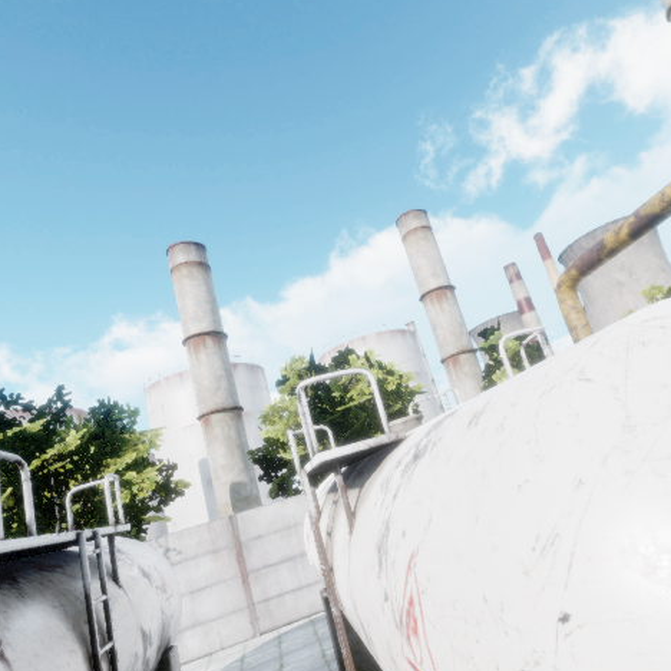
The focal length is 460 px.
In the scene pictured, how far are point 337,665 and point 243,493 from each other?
52.1 meters

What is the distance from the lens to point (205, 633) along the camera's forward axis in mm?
14000

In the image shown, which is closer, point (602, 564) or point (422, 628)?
point (602, 564)

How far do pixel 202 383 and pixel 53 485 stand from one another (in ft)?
162

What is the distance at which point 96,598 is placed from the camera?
5.54m

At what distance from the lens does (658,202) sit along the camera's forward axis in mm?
2041

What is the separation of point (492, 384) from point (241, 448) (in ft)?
150

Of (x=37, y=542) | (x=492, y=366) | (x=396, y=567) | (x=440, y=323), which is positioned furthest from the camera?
(x=440, y=323)

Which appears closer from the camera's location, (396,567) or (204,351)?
(396,567)

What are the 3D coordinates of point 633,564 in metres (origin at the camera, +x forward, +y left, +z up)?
(1.28, -0.91, -0.70)

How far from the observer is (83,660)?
196 inches

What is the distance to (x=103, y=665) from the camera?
17.6 feet

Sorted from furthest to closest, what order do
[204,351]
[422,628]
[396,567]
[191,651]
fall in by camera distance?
[204,351]
[191,651]
[396,567]
[422,628]

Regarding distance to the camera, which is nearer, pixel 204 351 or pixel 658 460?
pixel 658 460

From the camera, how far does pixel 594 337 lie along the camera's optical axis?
2158 mm

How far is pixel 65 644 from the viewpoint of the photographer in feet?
15.8

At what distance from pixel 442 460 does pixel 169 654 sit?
8213 millimetres

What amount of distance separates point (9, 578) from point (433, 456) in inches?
197

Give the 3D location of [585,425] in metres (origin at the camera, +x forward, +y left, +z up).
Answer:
(1.63, -0.95, -0.34)

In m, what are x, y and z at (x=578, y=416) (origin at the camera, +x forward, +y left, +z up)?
(1.68, -0.95, -0.32)

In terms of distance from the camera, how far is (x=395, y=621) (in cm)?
282

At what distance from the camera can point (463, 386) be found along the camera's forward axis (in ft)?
218

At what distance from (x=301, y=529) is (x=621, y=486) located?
15.3 m
